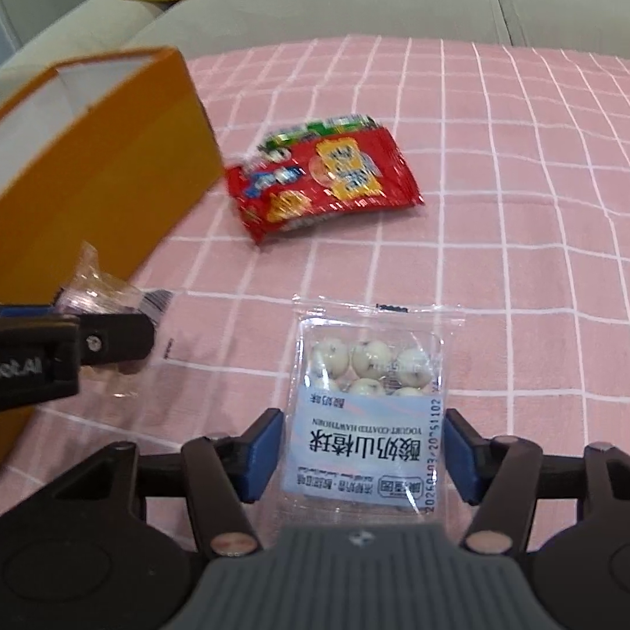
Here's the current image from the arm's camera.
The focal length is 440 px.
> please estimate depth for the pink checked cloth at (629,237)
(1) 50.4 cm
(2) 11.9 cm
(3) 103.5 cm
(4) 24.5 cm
4
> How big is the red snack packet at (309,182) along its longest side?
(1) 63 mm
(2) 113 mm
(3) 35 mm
2
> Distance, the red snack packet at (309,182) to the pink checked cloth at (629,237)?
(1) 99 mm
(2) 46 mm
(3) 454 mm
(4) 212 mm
4
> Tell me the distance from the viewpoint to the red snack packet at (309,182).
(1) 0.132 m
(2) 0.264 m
2
